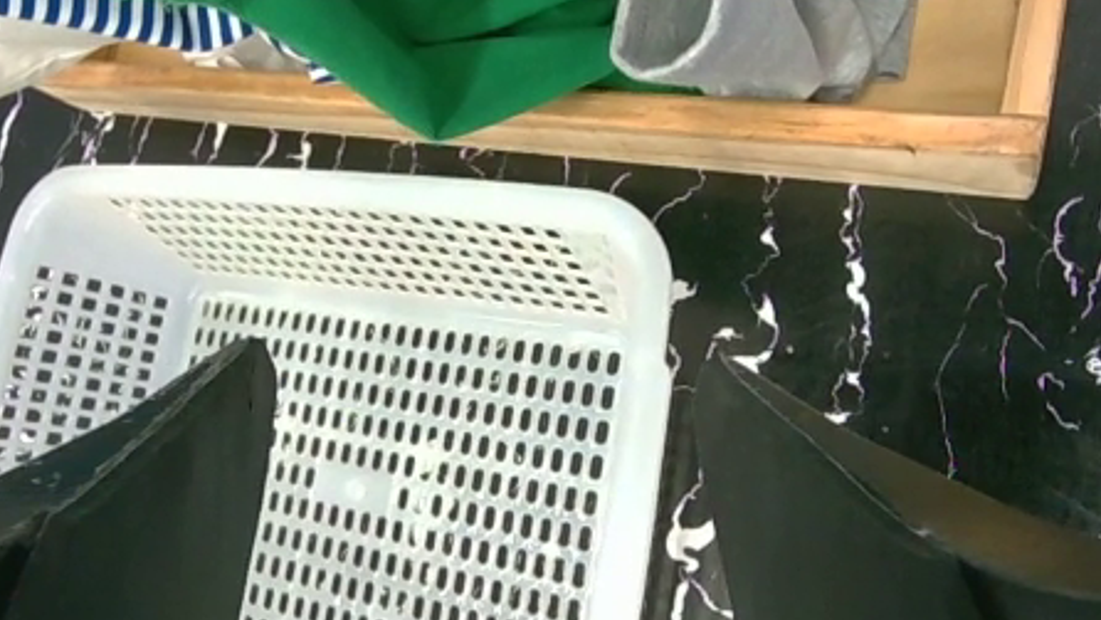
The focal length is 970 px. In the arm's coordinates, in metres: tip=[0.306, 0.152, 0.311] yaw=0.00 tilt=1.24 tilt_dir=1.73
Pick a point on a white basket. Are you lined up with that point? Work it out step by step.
White basket: at (465, 332)
Where the gripper would land if lowered vertically: (788, 506)
Gap right in the image ≈ -0.145 m
Gap up in the image ≈ 0.090 m
Image right, in the arm's axes = (cos(yaw), sin(yaw)) = (cos(0.00), sin(0.00)) = (1.000, 0.000)
Image up, in the arm's axes = (-sin(yaw), cos(yaw)) = (0.000, 1.000)
Move = gap right · image right + gap up · image up = -0.145 · (1.000, 0.000) + 0.090 · (0.000, 1.000) = (-0.145, 0.090) m
Goal = tip + move = (0.306, 0.152) + (-0.145, 0.090) = (0.161, 0.242) m
Length of the move = √((-0.145)² + 0.090²) = 0.171 m
Lined up (within 0.02 m)? 0.171 ≥ 0.02, so no
